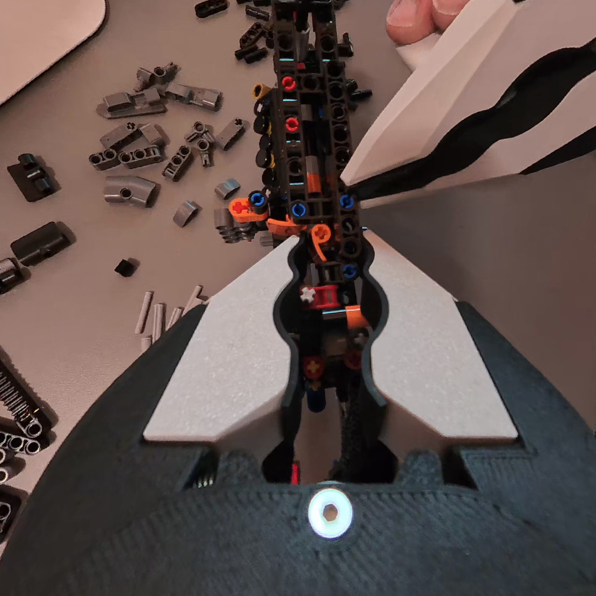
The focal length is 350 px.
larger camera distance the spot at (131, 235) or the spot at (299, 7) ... the spot at (131, 235)
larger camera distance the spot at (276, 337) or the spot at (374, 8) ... the spot at (374, 8)
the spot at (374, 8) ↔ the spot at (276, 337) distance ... 29.3 cm
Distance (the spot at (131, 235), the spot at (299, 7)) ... 15.3 cm
